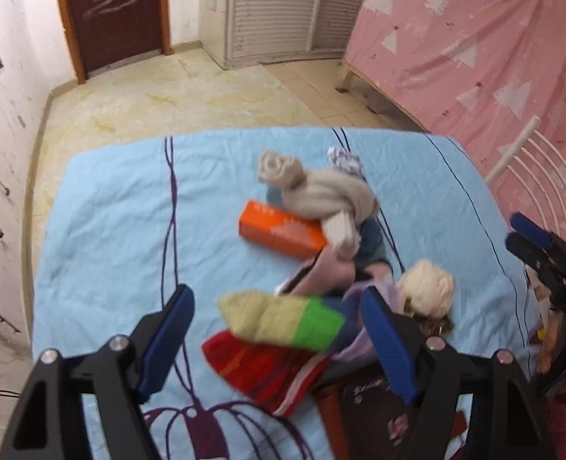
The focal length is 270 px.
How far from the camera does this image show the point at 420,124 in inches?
51.73

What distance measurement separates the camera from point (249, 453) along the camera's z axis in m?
0.137

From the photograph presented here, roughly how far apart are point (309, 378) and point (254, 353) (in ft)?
0.135

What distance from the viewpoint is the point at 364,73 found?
58.05 inches

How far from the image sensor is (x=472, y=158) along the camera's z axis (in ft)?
3.637

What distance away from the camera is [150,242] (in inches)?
8.23

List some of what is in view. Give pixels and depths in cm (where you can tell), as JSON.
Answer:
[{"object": "white chair", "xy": [540, 184]}, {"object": "yellow-green sock", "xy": [281, 319], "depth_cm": 14.3}, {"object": "orange box", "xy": [279, 234], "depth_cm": 20.8}, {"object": "small crumpled wad", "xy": [343, 161], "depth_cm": 26.5}, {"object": "dark box", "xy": [376, 410], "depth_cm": 14.6}, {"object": "blue table cover", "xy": [107, 220], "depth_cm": 21.0}]

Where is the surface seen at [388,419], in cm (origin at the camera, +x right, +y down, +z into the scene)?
(7.5, 13.3, 14.2)

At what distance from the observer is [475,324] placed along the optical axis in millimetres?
207

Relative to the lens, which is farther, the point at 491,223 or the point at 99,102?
the point at 99,102

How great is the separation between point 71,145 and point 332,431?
1.819 metres

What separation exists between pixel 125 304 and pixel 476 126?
1532 millimetres

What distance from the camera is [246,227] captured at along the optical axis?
21.4 centimetres

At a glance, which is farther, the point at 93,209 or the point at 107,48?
the point at 107,48

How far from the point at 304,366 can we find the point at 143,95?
1923mm

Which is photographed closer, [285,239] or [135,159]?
[285,239]

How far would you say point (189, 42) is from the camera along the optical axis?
185.5 centimetres

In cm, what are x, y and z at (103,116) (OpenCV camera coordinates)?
(-118.1, -74.3, 134.2)
